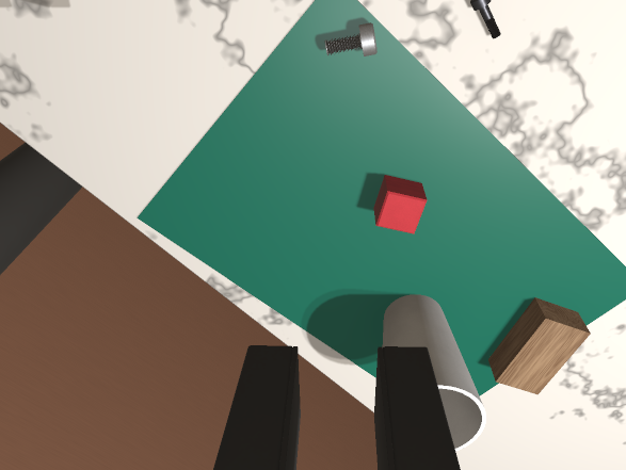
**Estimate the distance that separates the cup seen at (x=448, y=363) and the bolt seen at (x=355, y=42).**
roughly 22.3 centimeters

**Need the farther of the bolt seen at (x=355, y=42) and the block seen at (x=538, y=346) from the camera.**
I'd go with the block.

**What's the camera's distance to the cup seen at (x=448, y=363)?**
Maybe 36.3 centimeters.

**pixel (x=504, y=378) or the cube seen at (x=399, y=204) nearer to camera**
It's the cube seen at (x=399, y=204).

